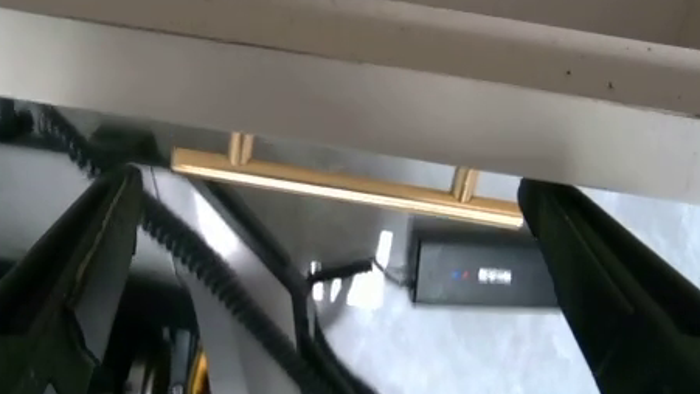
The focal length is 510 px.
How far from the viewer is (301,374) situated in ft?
1.574

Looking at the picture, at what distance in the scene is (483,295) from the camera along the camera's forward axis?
72.0 centimetres

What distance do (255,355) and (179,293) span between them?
9.2 cm

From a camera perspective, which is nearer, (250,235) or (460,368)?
(250,235)

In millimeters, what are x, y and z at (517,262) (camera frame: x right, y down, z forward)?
(220, 88, 707)

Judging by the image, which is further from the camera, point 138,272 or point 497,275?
point 497,275

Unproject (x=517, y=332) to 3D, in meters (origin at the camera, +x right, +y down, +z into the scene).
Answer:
(0.242, 0.199, 0.775)

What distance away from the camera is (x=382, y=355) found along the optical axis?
2.549ft

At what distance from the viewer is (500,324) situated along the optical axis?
2.527 feet

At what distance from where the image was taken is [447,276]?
2.323 feet

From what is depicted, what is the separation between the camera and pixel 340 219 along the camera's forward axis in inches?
27.86

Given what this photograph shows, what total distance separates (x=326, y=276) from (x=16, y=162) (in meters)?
0.432

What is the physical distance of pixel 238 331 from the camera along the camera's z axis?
18.16 inches

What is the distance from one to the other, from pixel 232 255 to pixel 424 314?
15.62 inches

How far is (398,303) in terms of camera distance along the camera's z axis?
75.0cm

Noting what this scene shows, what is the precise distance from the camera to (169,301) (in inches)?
18.32

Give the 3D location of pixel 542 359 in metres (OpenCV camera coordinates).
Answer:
(0.283, 0.241, 0.790)

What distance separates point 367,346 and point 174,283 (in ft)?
1.292

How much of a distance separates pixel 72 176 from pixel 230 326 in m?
0.194

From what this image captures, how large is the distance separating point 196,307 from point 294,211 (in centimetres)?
27.1
